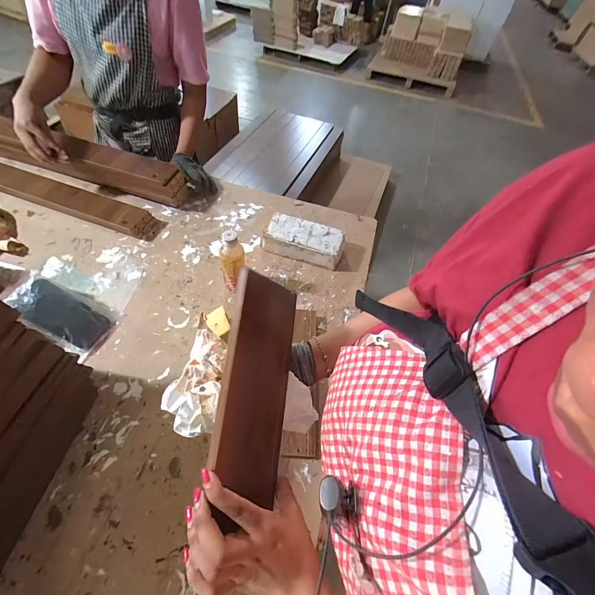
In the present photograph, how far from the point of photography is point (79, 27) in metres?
0.737

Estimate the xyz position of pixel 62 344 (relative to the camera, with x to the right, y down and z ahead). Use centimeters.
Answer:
(-49.3, 9.9, 58.8)

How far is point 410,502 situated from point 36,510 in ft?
1.957

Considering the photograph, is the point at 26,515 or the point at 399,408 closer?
the point at 399,408

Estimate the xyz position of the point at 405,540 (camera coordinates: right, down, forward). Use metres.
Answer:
(0.065, 0.147, 0.172)

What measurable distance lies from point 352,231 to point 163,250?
554mm

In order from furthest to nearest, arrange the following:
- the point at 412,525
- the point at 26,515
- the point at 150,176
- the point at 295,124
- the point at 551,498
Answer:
1. the point at 295,124
2. the point at 150,176
3. the point at 26,515
4. the point at 412,525
5. the point at 551,498

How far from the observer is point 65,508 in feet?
1.485

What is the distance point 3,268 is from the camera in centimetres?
62.0

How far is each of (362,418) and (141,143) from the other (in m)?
1.137

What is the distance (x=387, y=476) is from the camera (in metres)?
0.205

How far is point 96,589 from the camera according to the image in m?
0.400

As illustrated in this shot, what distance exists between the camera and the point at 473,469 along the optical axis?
0.178 metres

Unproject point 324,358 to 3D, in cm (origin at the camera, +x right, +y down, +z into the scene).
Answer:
(4.0, 9.0, 41.8)

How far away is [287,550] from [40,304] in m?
0.608

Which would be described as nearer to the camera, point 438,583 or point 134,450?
point 438,583

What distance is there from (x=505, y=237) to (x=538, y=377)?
10.0 cm

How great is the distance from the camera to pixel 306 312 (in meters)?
0.662

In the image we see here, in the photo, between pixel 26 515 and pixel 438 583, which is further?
pixel 26 515

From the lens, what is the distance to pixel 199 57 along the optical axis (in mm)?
824

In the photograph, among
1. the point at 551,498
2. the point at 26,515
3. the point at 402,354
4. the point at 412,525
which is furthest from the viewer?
the point at 26,515

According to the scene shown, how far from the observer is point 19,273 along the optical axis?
614 millimetres

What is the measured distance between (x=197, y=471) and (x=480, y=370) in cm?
49.4
